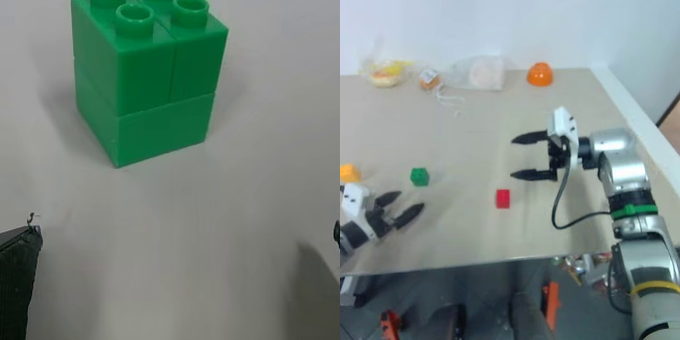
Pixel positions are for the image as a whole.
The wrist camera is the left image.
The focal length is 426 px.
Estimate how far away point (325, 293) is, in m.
0.103
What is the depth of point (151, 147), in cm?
12.3
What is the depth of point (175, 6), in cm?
10.4
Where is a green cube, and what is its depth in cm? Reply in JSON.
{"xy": [147, 66], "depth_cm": 10.2}
